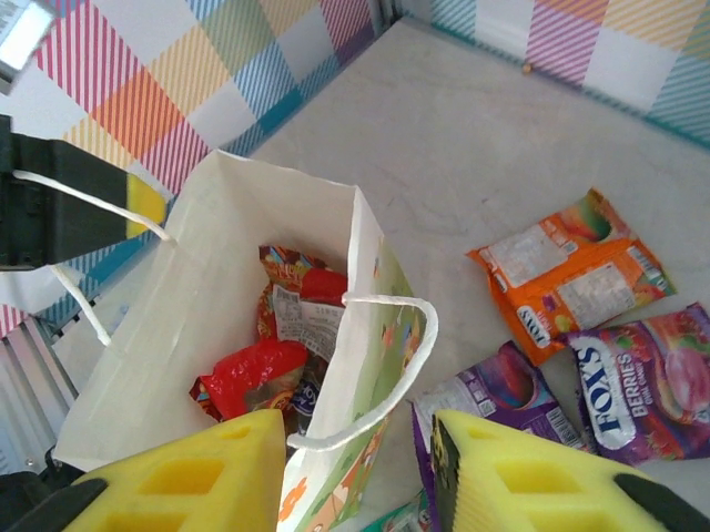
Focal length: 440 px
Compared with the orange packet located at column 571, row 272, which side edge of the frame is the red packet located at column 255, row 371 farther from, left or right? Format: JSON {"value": "right"}
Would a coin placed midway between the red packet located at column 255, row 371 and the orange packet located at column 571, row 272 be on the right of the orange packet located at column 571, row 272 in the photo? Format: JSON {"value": "no"}
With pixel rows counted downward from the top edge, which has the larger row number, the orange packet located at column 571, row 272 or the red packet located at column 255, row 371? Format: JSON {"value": "the red packet"}
